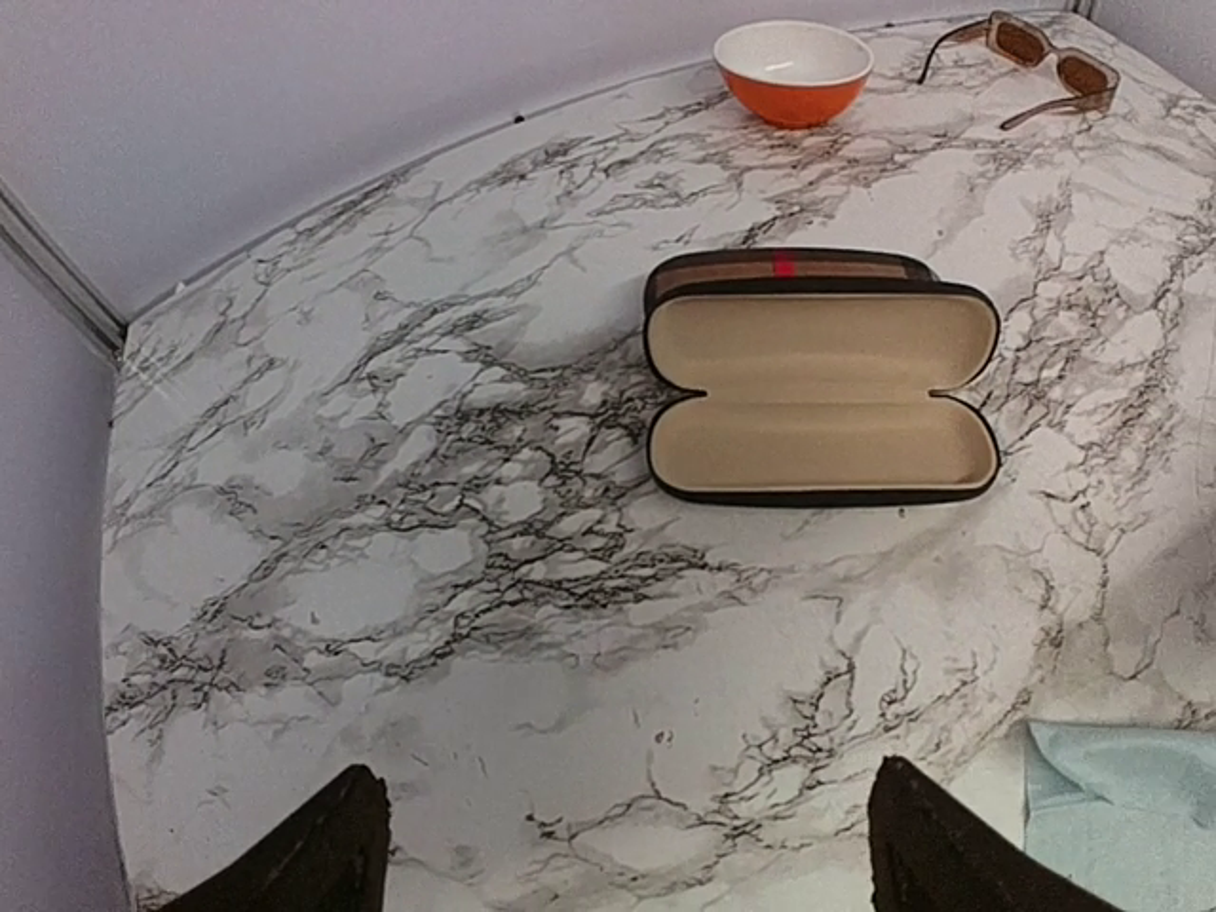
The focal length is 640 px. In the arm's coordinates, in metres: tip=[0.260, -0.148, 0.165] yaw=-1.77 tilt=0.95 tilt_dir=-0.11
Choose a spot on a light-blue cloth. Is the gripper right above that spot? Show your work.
Light-blue cloth: pixel (1121, 798)
Going straight down, the gripper lands at: (681, 799)
Gap right in the picture ≈ 0.191 m
Gap up in the picture ≈ -0.031 m
Picture right, in the arm's axes = (cos(yaw), sin(yaw)) = (cos(-1.77), sin(-1.77)) = (-0.198, -0.980)
Picture up, in the arm's axes = (-sin(yaw), cos(yaw)) = (0.980, -0.198)
Move = gap right × picture right + gap up × picture up = 0.191 × (-0.198, -0.980) + (-0.031) × (0.980, -0.198) = (-0.068, -0.181) m
Goal = tip + move = (0.260, -0.148) + (-0.068, -0.181) = (0.192, -0.329) m
Distance to move = √((-0.068)² + (-0.181)²) = 0.193 m
Lined up (within 0.02 m)? 0.193 ≥ 0.02, so no
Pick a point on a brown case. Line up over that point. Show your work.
Brown case: pixel (817, 361)
Going straight down, the gripper lands at: (681, 799)
Gap right in the picture ≈ 0.074 m
Gap up in the picture ≈ 0.183 m
Picture right, in the arm's axes = (cos(yaw), sin(yaw)) = (cos(-1.77), sin(-1.77)) = (-0.198, -0.980)
Picture up, in the arm's axes = (-sin(yaw), cos(yaw)) = (0.980, -0.198)
Move = gap right × picture right + gap up × picture up = 0.074 × (-0.198, -0.980) + 0.183 × (0.980, -0.198) = (0.165, -0.109) m
Goal = tip + move = (0.260, -0.148) + (0.165, -0.109) = (0.425, -0.257) m
Distance to move = √(0.165² + (-0.109)²) = 0.198 m
Lined up to begin with (within 0.02 m)? 0.198 ≥ 0.02, so no
